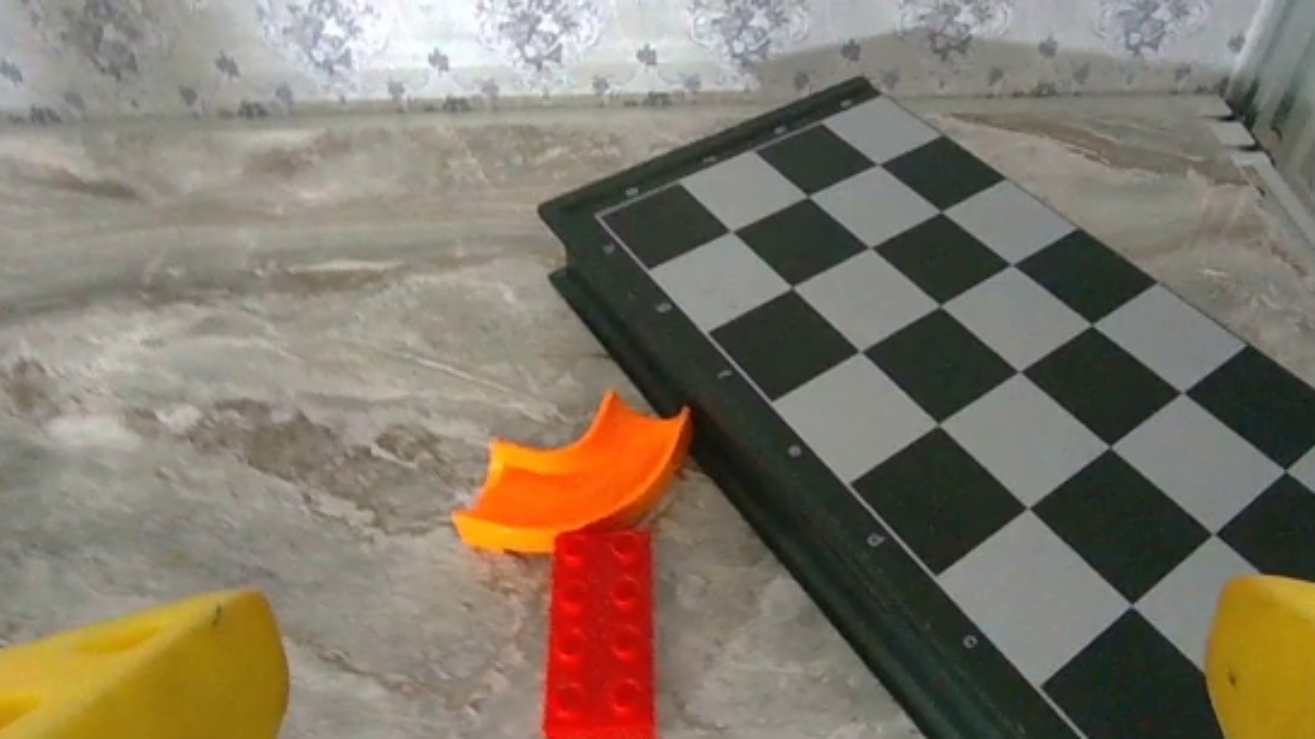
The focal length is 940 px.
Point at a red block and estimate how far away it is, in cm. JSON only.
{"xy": [598, 713], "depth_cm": 26.7}
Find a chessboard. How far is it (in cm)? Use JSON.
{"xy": [1015, 465], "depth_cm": 30.3}
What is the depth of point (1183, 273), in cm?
43.1
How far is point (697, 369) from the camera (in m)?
0.332
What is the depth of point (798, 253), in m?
0.374
